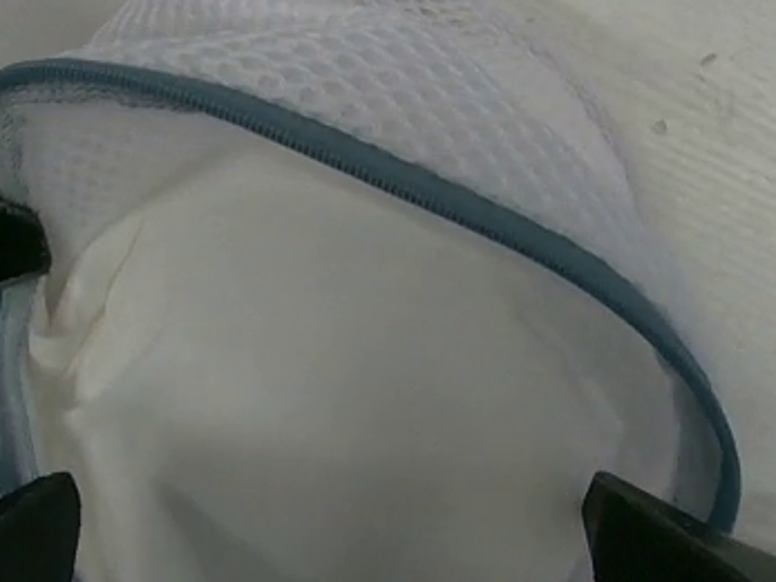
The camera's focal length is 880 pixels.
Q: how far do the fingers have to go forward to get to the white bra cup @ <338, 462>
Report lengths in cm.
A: About 1.0 centimetres
